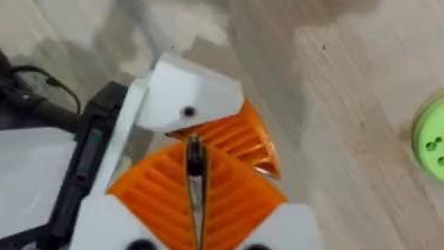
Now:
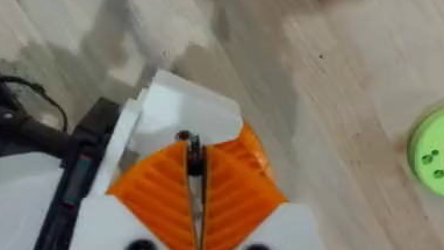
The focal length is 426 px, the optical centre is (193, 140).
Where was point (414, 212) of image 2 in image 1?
[420, 200]
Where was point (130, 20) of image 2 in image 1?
[140, 16]
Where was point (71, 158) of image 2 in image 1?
[83, 132]
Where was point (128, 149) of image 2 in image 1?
[135, 129]
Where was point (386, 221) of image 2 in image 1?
[392, 210]
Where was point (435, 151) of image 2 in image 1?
[438, 138]
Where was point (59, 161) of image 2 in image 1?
[73, 135]
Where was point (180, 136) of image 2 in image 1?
[185, 113]
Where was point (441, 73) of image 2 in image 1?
[442, 62]
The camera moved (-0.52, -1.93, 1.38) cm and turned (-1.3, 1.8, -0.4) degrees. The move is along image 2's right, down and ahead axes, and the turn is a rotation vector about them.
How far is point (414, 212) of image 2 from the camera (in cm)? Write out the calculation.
Match in image 1: (420, 200)
Lens distortion: small
With the camera's turn undone = (420, 200) rotated by (1.3, -1.8, 0.4) degrees = (402, 191)
Shift in y = 191 - 212 = -21 px
Pixels from centre = 191 - 140 = 51 px
Depth = (focal length · move down - pixels from centre · move ahead) / shift = (426 · (-1.93) - 51 · 1.38) / (-21) = (-822.18 - 70.38) / (-21) = -892.56 / (-21) = 42.5 cm
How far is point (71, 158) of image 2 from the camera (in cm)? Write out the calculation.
Match in image 1: (83, 132)
Lens distortion: small
With the camera's turn undone = (83, 132) rotated by (1.3, -1.8, 0.4) degrees = (69, 121)
Shift in y = 121 - 158 = -37 px
Pixels from centre = 121 - 140 = -19 px
Depth = (focal length · move down - pixels from centre · move ahead) / shift = (426 · (-1.93) - (-19) · 1.38) / (-37) = (-822.18 - (-26.22)) / (-37) = -795.96 / (-37) = 21.5 cm
